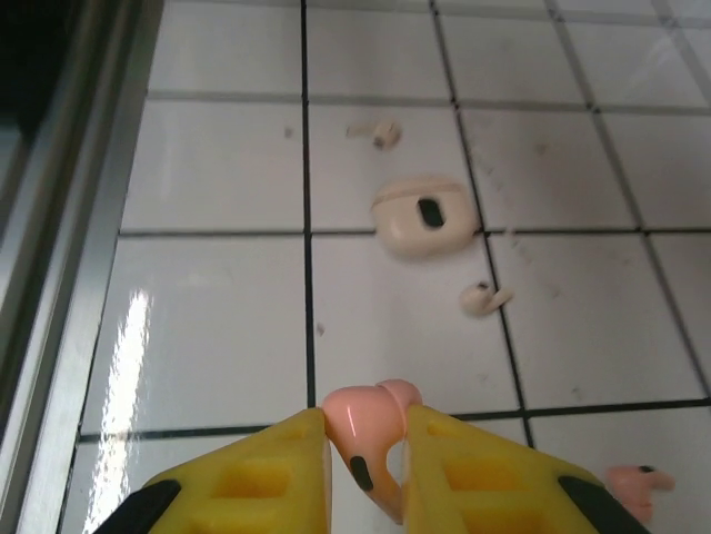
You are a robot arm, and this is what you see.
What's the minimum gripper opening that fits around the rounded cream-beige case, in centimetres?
5
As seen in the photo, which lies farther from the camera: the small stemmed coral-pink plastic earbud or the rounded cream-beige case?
rounded cream-beige case
